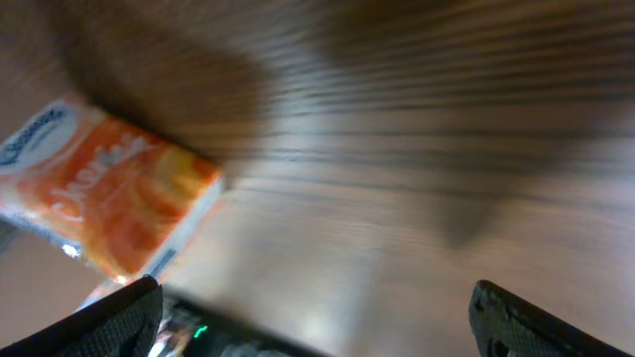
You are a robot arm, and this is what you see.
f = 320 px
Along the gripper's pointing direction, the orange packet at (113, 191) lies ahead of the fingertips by 27 millimetres.
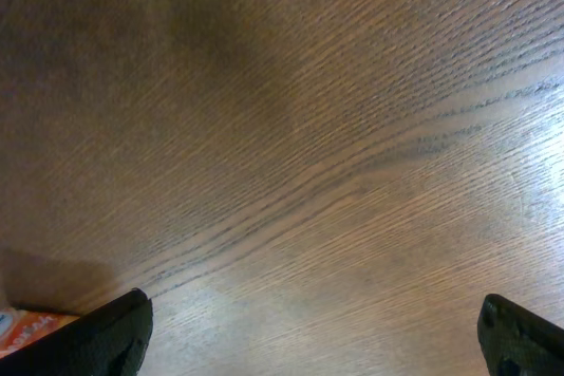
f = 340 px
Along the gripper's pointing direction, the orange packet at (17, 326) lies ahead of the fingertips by 107 millimetres.
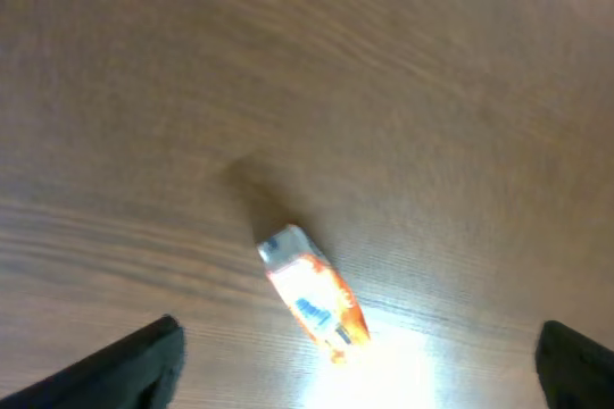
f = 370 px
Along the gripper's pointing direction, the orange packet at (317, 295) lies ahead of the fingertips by 82 millimetres.
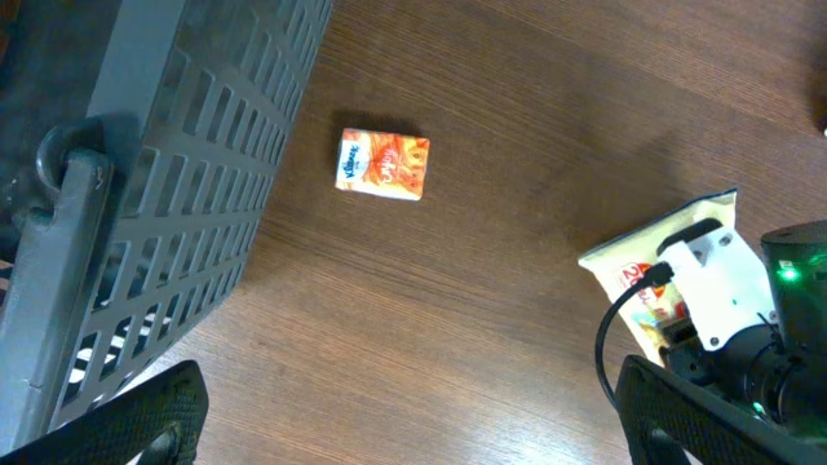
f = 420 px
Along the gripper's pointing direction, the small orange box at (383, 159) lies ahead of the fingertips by 278 millimetres.
